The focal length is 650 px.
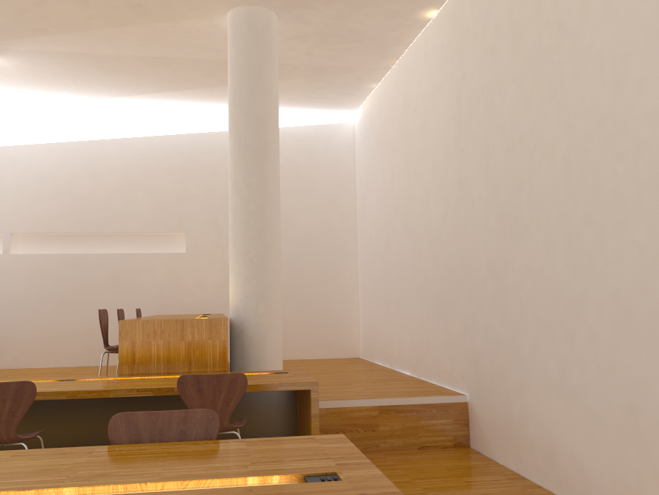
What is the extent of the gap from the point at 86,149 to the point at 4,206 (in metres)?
1.21

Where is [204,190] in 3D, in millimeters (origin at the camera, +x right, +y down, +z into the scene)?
(-1609, -731, 8362)

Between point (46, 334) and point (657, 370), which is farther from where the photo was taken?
point (46, 334)

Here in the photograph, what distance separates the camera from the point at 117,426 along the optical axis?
231 centimetres

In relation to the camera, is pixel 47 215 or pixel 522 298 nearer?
pixel 522 298

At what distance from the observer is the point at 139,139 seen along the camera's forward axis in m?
8.28

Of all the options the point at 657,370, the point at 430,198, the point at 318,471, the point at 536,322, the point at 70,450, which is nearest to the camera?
the point at 318,471

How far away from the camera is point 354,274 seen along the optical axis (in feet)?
28.2

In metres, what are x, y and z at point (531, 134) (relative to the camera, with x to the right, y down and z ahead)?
(1.20, -0.67, 3.90)

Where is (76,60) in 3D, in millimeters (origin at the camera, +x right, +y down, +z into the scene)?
(-2603, -1924, 6622)

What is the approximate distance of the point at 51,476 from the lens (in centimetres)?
180

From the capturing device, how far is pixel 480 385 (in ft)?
15.4

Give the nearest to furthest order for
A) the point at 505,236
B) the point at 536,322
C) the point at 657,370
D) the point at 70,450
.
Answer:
the point at 70,450
the point at 657,370
the point at 536,322
the point at 505,236

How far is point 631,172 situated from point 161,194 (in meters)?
6.34

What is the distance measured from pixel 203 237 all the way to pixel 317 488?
6876mm

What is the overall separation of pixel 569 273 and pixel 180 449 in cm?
230

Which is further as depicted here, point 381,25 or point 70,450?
point 381,25

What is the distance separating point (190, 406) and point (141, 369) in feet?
3.55

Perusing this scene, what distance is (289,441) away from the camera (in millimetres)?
2229

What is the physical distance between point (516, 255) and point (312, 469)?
2.64 m

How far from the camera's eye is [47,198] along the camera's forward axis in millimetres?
8021

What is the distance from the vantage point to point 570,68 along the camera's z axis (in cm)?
348

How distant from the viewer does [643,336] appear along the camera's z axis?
9.59 ft
